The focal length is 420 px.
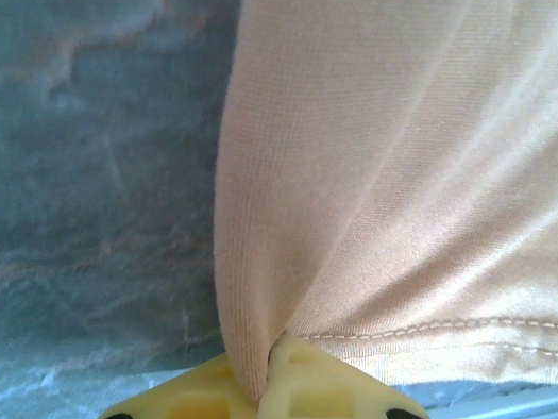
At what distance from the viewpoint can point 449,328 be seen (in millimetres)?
113

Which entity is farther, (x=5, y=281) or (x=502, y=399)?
(x=502, y=399)

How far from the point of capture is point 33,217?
6.0 centimetres

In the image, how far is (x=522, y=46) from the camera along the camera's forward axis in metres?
0.07

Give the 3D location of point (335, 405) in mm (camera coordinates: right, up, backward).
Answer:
(9, -32, -69)

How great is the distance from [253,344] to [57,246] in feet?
0.12

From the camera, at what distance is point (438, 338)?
11.4cm

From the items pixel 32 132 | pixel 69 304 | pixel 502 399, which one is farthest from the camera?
pixel 502 399

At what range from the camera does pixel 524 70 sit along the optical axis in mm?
70

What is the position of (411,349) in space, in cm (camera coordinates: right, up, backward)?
(3.5, -3.7, -11.3)

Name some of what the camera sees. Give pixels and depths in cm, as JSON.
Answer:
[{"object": "orange t-shirt", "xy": [419, 165], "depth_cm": 7.5}]

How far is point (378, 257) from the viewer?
8.8cm

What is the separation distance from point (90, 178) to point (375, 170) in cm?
4.5

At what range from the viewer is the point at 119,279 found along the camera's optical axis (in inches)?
2.87

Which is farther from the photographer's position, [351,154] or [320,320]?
[320,320]

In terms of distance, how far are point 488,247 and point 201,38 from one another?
0.08 m

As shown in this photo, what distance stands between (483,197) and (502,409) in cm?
14.5

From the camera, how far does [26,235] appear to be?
6.1 cm
